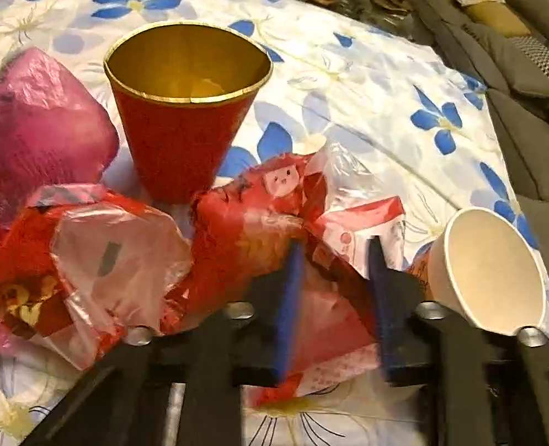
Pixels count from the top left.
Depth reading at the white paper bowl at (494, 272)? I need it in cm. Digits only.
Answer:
15
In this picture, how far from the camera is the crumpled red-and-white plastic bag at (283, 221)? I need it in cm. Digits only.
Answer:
11
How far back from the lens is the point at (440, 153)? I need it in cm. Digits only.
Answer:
29
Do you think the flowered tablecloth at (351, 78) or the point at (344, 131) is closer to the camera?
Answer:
point at (344, 131)
